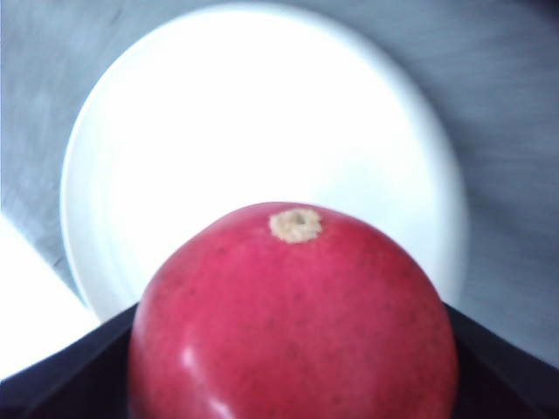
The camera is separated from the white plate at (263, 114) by 20.3 cm.
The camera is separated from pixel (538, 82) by 17.5 cm.
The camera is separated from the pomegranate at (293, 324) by 6.5 cm.
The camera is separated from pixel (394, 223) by 19.0 cm.
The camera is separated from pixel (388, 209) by 19.0 cm.
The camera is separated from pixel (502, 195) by 18.3 cm.
